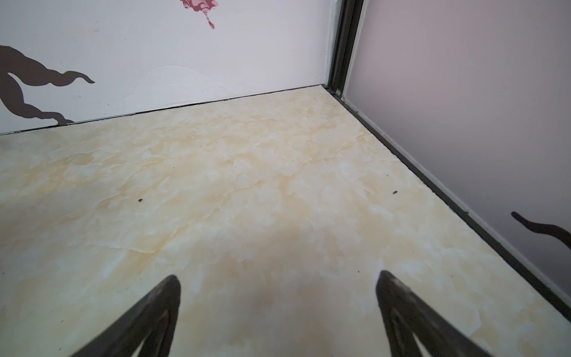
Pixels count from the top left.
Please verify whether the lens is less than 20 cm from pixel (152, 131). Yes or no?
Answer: No.
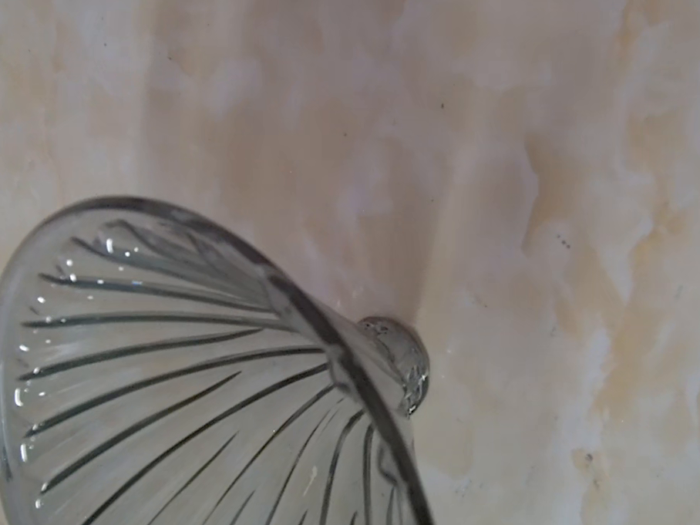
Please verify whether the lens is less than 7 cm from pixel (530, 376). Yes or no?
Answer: No.
